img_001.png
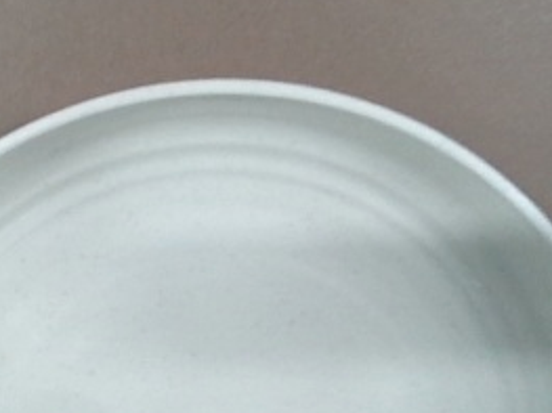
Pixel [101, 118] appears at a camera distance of 17.1 cm.
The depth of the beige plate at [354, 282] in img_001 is 19.9 cm.
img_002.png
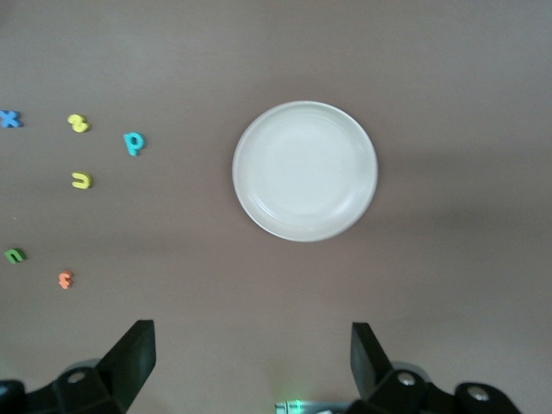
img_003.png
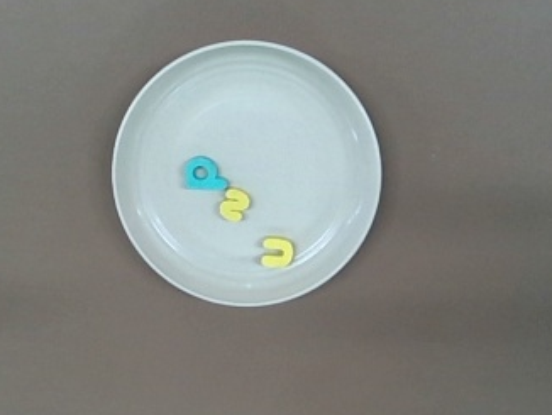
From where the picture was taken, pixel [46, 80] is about 48.9 cm away.
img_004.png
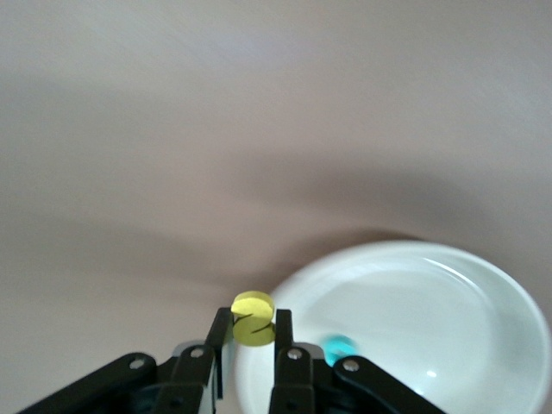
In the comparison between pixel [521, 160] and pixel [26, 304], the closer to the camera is pixel [521, 160].
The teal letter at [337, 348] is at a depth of 22.4 cm.
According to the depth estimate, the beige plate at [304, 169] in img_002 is 47.9 cm from the camera.
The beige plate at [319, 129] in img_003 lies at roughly 49.4 cm from the camera.
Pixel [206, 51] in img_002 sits 43.9 cm from the camera.
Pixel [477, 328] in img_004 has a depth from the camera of 22.0 cm.
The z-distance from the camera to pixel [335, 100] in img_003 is 47.9 cm.
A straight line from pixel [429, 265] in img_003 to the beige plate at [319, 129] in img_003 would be 14.1 cm long.
